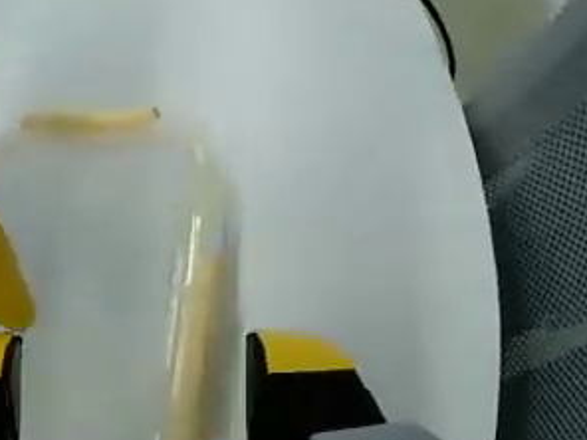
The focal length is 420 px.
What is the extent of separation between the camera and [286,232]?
0.713 ft

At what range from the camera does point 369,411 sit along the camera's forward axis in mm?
85

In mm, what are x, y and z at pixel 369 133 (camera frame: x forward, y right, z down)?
(233, 44, -46)

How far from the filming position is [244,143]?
0.765ft

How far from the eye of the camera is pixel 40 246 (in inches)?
8.42

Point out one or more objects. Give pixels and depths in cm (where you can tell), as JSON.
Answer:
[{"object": "clear plastic container", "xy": [104, 316]}, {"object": "yellow latch", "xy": [90, 121], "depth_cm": 24.0}]

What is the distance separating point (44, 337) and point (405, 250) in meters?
0.197

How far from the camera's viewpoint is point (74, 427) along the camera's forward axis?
18.3cm

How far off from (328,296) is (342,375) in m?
0.110

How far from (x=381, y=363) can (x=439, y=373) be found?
0.105 ft

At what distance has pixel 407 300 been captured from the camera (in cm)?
20.6

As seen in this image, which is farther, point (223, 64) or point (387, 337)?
point (223, 64)

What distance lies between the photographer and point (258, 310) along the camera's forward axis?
0.206 meters

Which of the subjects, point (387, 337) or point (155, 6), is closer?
point (387, 337)

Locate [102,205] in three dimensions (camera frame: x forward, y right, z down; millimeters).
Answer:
(222, -108, -7)

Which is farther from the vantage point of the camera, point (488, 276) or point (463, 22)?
point (463, 22)

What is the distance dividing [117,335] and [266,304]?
0.255ft

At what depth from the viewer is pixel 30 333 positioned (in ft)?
0.650
